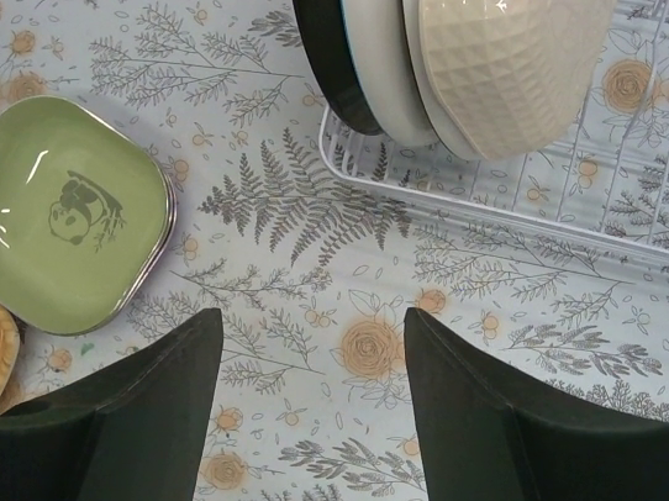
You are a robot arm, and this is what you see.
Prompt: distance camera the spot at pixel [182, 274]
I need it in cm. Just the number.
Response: 36.2

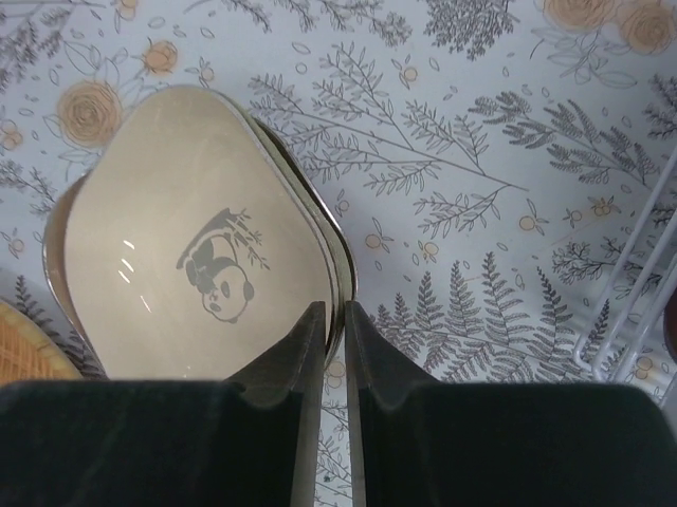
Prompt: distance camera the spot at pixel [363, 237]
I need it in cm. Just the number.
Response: 24.2

